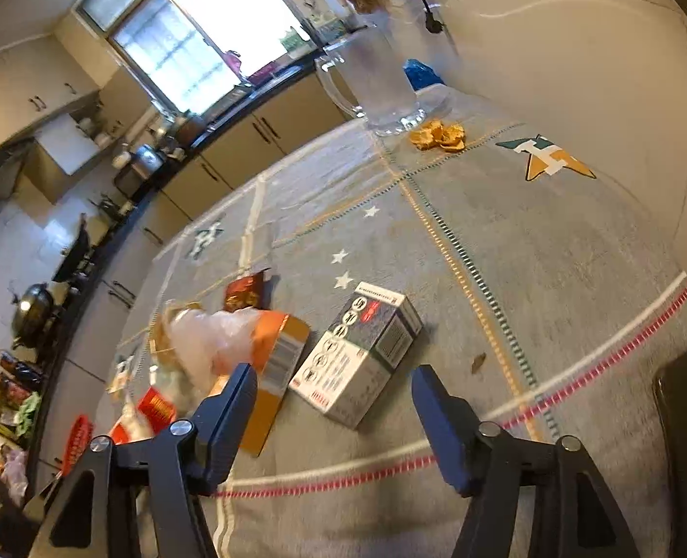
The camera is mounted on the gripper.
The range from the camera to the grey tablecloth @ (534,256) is 17 centimetres.
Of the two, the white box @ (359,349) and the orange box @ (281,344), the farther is the orange box.
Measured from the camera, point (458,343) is 16 centimetres away.
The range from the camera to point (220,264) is 38 centimetres.
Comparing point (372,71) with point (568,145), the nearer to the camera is point (568,145).
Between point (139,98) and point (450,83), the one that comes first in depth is point (450,83).
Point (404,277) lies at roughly 21 centimetres from the camera.
